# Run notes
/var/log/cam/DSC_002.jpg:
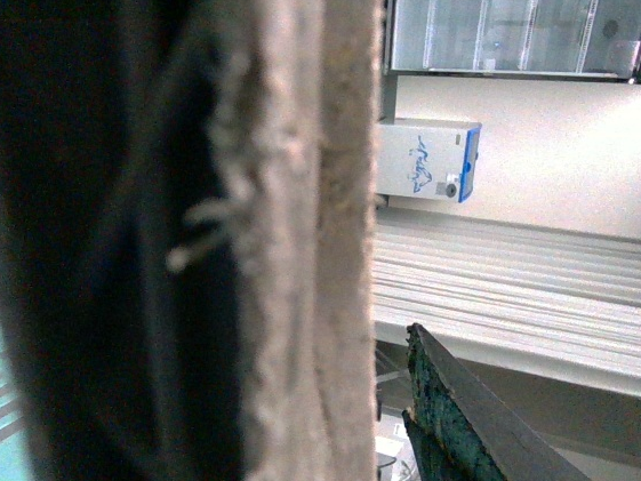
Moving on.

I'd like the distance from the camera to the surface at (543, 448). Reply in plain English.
2.7 inches from the camera.
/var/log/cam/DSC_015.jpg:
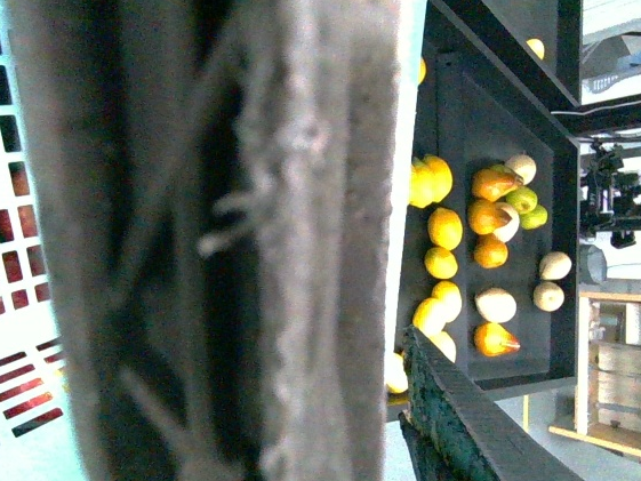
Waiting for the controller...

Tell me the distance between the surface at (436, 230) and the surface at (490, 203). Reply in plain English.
It comes to 6.5 inches.
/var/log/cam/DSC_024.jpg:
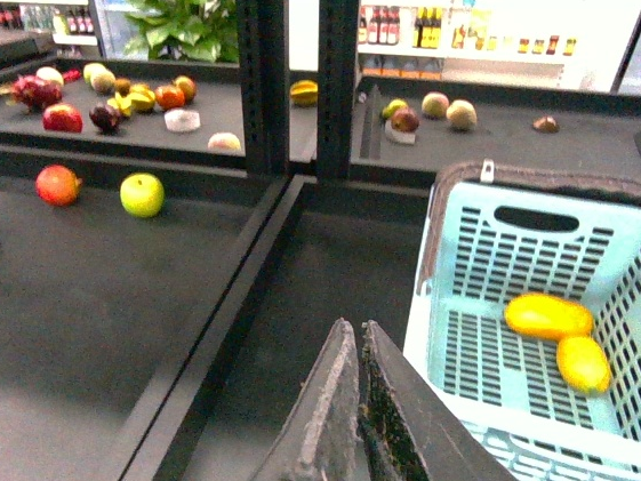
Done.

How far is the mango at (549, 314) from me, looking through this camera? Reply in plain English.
About 24.7 inches from the camera.
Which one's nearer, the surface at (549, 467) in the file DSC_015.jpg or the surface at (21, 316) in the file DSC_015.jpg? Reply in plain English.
The surface at (549, 467) in the file DSC_015.jpg is nearer the lens.
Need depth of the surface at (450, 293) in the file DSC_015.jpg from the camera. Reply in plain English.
Around 34.3 inches.
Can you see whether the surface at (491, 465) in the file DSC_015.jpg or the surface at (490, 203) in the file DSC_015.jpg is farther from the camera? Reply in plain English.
The surface at (490, 203) in the file DSC_015.jpg is further.
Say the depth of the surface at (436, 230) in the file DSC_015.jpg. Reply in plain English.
It's roughly 34.5 inches from the lens.
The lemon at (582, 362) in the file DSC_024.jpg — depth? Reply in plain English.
22.2 inches, roughly.
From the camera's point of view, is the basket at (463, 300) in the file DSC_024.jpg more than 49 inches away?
No.
